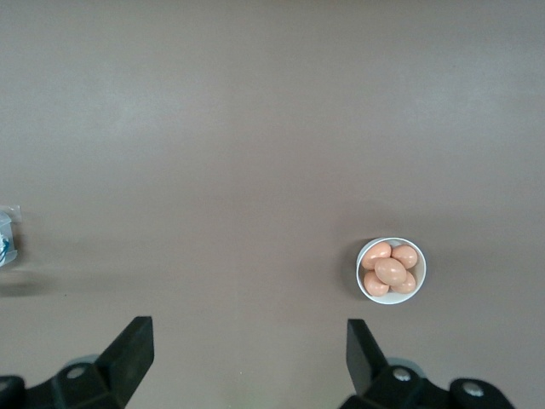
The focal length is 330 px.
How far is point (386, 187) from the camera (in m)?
0.575
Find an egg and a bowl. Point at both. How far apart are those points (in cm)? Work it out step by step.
Egg: at (381, 250), depth ≈ 55.3 cm
Bowl: at (392, 297), depth ≈ 56.5 cm
Gap in the image plane ≈ 8.6 cm
Depth gap = 56.5 − 55.3 = 1.2 cm
Straight-line distance = √(gap in the image plane² + depth gap²) = √(8.6² + 1.2²) = 8.7 cm
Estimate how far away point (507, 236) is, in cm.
59.0
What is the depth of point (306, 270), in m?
0.600
